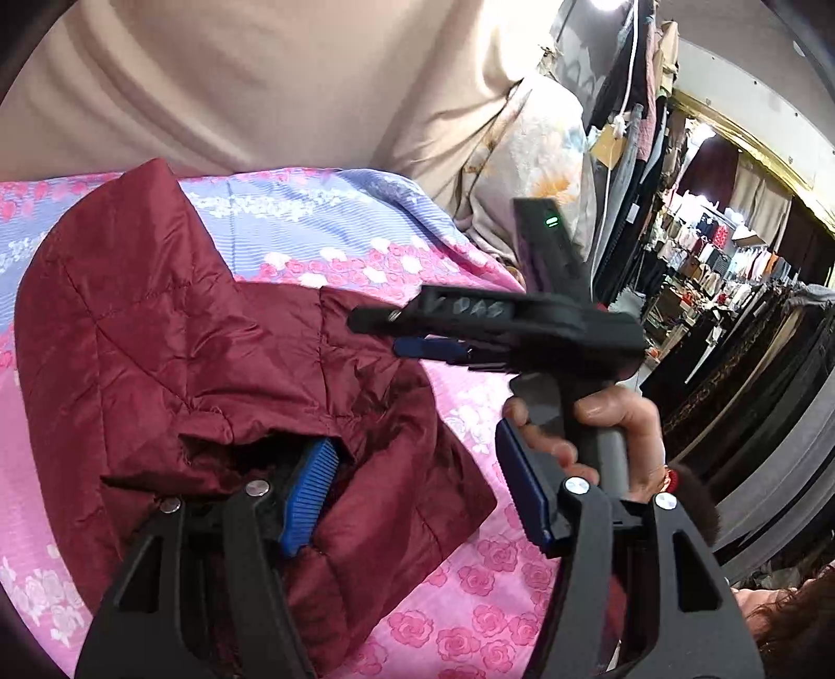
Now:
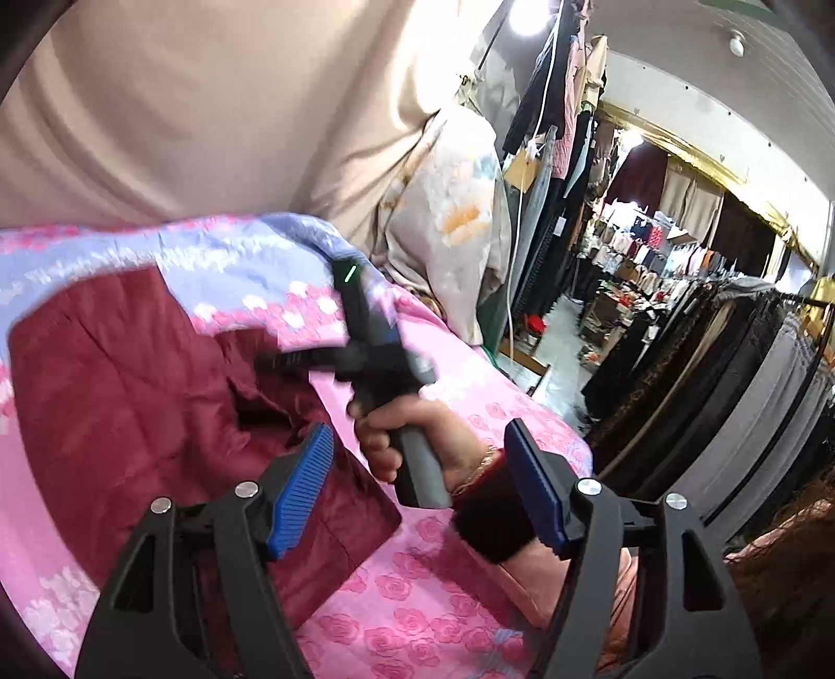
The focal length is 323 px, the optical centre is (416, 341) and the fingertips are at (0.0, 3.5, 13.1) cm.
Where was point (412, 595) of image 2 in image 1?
[494, 590]
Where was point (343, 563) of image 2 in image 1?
[432, 554]
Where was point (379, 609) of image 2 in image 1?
[458, 606]
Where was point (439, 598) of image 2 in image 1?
[521, 594]
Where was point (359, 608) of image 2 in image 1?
[437, 604]
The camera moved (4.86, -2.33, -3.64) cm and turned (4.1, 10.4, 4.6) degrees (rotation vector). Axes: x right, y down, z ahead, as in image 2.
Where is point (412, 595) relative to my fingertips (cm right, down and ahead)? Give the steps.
Same point in image 1: (494, 590)
Lens distortion: too large to triangulate
Depth: about 22.9 cm
Right of the camera: about -0.4 cm
Down from the camera: about 23.4 cm
From the fingertips = (right, down, depth) - fingertips = (-0.4, 23.4, 22.9) - (0.0, 3.5, 13.1) = (-0.4, 19.9, 9.8) cm
Between the fingers? no
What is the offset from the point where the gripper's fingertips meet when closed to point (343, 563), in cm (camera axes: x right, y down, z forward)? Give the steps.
Same point in image 1: (432, 554)
Lens distortion: too large to triangulate
Depth: about 21.0 cm
Right of the camera: about -5.9 cm
Down from the camera: about 17.9 cm
From the fingertips = (right, down, depth) - fingertips = (-5.9, 17.9, 21.0) - (0.0, 3.5, 13.1) = (-5.9, 14.4, 7.9) cm
Between the fingers? no
